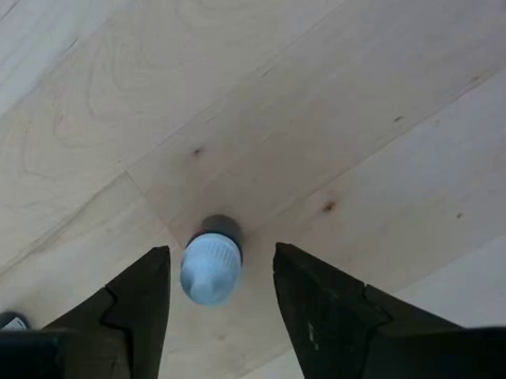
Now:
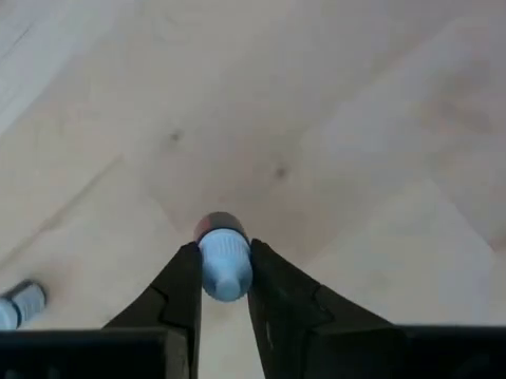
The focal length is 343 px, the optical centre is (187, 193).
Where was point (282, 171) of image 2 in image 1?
[329, 203]
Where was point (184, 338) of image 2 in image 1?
on the gripper
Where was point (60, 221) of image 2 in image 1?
[52, 244]
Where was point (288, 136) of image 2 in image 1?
[341, 160]
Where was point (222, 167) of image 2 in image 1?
[254, 193]
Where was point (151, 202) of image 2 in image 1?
[164, 229]
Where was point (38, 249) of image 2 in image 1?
[25, 275]
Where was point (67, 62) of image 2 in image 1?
[64, 50]
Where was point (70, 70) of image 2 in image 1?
[68, 59]
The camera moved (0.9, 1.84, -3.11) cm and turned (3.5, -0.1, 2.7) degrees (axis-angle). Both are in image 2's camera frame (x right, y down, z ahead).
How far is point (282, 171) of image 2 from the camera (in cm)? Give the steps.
Match in image 1: (329, 203)
Lens distortion: small
Without the rotation = (329, 203) rotated by (-3.5, 0.1, -2.7) degrees = (331, 217)
Shift in x = 331 - 282 = 49 px
Pixels from centre = 331 - 187 = 144 px
Depth = (focal length * move right - pixels from centre * move ahead) / shift = (343 * 0.9 - 144 * (-3.11)) / 49 = (308.7 - (-447.84)) / 49 = 756.54 / 49 = 15.4 cm
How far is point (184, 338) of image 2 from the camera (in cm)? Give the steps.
Match in image 1: it moves with the camera, so can't triangulate
Depth ~ 5.5 cm
